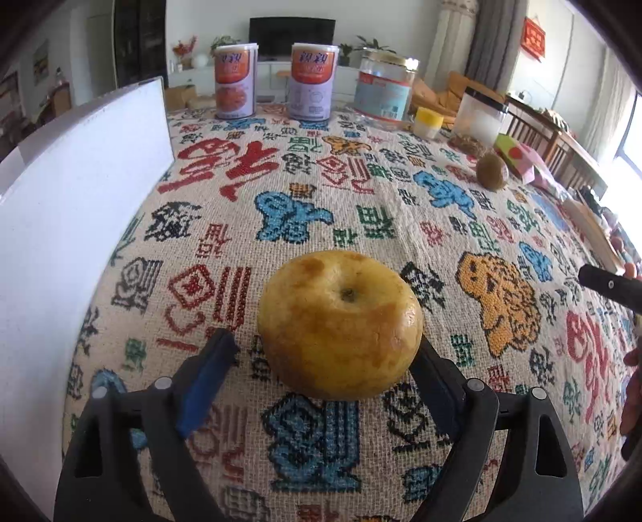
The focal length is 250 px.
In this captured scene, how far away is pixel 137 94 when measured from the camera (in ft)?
0.405

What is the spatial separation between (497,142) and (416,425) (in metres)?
0.500

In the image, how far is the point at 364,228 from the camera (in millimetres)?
180

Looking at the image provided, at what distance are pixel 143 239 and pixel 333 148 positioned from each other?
0.712 ft

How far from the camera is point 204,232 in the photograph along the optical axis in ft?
0.532

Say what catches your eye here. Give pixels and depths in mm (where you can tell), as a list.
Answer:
- brown round fruit (492, 170): 241 mm
- patterned cloth (304, 192): 199 mm
- white board (72, 224)
- yellow pear (340, 324): 75 mm

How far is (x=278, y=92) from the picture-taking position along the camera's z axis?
205.0 centimetres

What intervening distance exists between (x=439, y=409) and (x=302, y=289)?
6.6cm

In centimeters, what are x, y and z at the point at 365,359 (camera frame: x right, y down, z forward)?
(1.5, 3.0, 7.4)

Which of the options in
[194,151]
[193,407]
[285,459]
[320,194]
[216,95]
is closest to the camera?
[193,407]

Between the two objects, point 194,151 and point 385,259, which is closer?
point 385,259

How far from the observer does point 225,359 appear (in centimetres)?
9.6

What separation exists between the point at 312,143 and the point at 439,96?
83.93 inches

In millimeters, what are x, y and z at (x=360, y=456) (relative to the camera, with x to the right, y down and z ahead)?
(19, 87, 87)

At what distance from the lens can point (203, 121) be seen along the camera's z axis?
30.8cm

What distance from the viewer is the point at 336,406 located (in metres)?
0.103

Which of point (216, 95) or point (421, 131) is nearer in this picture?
point (216, 95)

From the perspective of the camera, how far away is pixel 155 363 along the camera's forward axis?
10.2 centimetres
